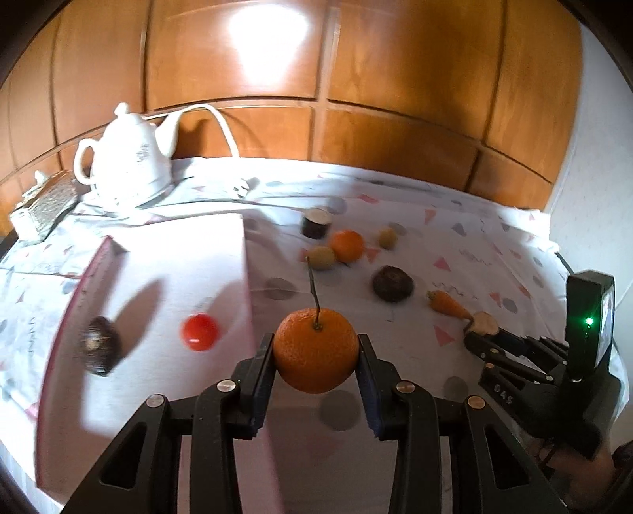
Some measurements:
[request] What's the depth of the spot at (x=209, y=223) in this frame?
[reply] 26.1 cm
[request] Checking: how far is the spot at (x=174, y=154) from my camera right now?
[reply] 41.7 cm
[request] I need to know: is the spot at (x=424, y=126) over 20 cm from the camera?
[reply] Yes
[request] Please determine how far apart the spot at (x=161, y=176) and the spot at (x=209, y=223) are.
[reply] 19.8 cm
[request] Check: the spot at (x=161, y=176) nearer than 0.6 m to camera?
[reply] Yes
